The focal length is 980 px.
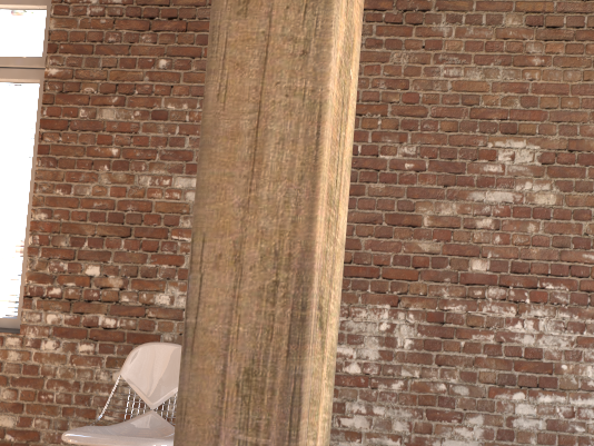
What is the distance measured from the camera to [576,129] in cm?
458

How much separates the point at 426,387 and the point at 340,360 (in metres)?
0.44

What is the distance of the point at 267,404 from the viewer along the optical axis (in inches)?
83.0

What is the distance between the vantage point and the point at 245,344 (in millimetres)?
2135

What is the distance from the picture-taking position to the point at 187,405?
2152 millimetres

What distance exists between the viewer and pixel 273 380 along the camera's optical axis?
211 centimetres

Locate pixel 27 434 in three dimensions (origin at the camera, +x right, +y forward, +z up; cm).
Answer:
(-136, 511, -108)

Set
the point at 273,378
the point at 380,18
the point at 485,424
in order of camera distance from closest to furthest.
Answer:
the point at 273,378 → the point at 485,424 → the point at 380,18

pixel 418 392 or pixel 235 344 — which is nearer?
pixel 235 344

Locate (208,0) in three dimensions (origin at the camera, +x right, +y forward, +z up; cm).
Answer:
(-44, 514, 112)

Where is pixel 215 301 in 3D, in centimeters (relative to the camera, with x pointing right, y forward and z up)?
(-18, 217, -17)

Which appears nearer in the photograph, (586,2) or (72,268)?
(586,2)

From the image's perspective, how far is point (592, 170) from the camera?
14.9ft

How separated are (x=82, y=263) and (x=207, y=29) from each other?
1.34 meters

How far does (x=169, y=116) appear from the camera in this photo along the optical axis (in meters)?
5.12

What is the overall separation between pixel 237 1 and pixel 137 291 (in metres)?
3.01

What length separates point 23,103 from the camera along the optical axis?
214 inches

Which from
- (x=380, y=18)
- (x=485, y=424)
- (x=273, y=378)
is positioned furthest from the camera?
(x=380, y=18)

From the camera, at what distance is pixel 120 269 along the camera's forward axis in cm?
509

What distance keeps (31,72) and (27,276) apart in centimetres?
109

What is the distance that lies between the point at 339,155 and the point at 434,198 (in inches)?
98.2

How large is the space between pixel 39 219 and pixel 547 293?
2.62m

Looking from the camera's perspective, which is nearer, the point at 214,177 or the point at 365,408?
the point at 214,177
